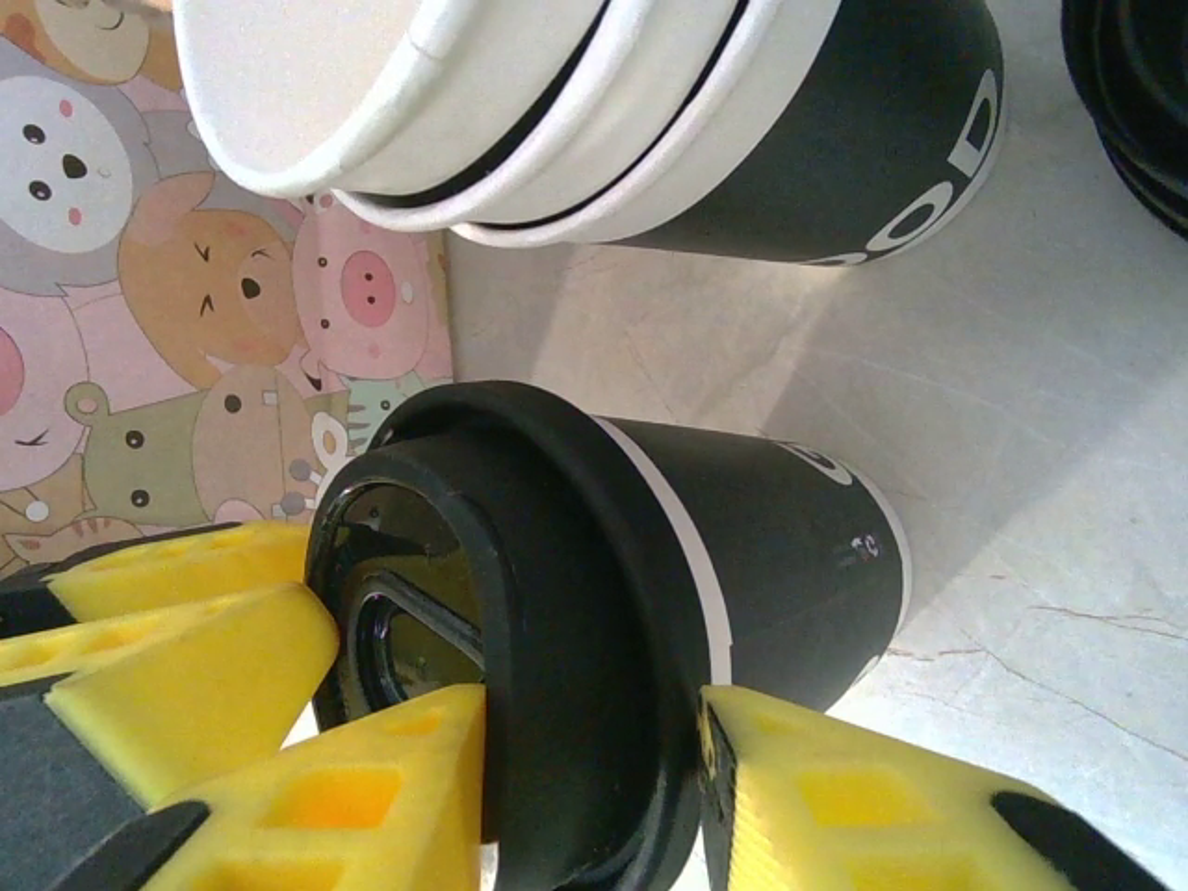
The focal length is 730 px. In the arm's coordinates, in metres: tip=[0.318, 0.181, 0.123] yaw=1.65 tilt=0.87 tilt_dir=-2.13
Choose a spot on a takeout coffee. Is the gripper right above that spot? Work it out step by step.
Takeout coffee: at (743, 559)
Where the gripper would land: (597, 723)
Offset right in the picture ≈ 0.002 m
Offset up in the picture ≈ 0.018 m
Picture right, in the arm's axes = (cos(yaw), sin(yaw)) = (cos(1.65), sin(1.65)) = (-0.079, 0.997)
Picture up, in the arm's axes = (-sin(yaw), cos(yaw)) = (-0.997, -0.079)
Move = offset right · picture right + offset up · picture up = 0.002 · (-0.079, 0.997) + 0.018 · (-0.997, -0.079) = (-0.018, 0.001) m
New position = tip + move = (0.318, 0.181) + (-0.018, 0.001) = (0.300, 0.182) m
Length of the move = √((-0.018)² + 0.001²) = 0.018 m
Lined up (within 0.02 m)? 0.018 < 0.02, so yes
